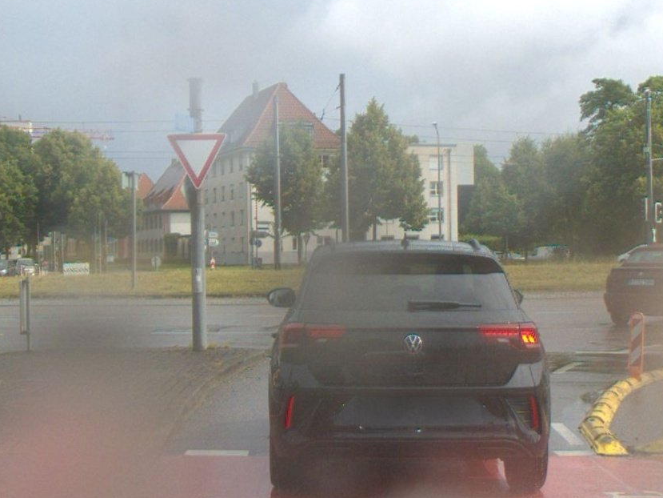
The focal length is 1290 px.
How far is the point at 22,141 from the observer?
7893 millimetres

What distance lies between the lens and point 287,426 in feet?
24.8

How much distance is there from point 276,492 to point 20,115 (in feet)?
8.63

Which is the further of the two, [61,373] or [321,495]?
[61,373]

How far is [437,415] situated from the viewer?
744 centimetres

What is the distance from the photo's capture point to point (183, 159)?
18.0 metres

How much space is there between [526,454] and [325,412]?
1.20 metres

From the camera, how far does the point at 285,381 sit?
7589 mm

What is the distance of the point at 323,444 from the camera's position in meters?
7.54

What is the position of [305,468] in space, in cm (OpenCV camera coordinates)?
(-15, 122, 751)

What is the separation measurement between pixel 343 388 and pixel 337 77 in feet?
36.0

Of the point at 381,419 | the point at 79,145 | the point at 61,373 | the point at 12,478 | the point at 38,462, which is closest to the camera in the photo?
the point at 381,419

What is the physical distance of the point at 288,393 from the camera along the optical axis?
7613mm

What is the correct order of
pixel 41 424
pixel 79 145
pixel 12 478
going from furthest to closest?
pixel 79 145
pixel 41 424
pixel 12 478

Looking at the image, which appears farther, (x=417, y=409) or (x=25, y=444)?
(x=25, y=444)

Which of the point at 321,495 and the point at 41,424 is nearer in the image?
the point at 321,495

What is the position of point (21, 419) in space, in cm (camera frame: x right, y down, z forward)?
(-266, 140, 1109)

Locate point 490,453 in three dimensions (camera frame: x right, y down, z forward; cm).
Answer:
(92, 113, 749)

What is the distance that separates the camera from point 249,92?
59.2 feet

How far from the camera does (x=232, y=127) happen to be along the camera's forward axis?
1802 centimetres

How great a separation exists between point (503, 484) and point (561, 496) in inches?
16.1

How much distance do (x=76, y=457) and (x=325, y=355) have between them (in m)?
2.70

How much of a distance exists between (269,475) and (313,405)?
461mm
